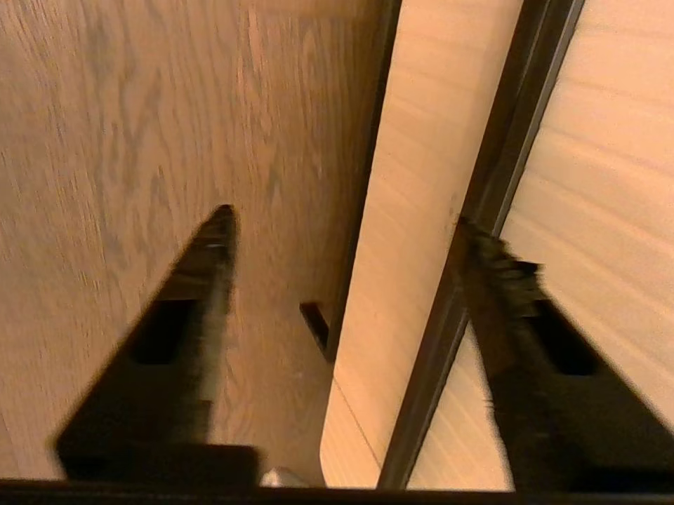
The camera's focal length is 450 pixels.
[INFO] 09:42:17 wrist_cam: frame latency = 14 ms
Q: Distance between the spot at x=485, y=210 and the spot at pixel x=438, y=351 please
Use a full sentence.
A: The estimated distance from the spot at pixel x=438, y=351 to the spot at x=485, y=210 is 10.0cm.
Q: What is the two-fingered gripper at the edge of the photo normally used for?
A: It is used to grasp and hold objects.
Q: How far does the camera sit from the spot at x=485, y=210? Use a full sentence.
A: The distance from the camera to the spot at x=485, y=210 is 24.7cm.
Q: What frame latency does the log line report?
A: 14 ms
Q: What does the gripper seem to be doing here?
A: Possibly reaching toward a dark edge or bar
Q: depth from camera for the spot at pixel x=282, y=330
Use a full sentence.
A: The picture puts the spot at pixel x=282, y=330 at a depth of 60.6cm.
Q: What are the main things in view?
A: Gripper fingers, wood-grain surface, dark strips, pale panels
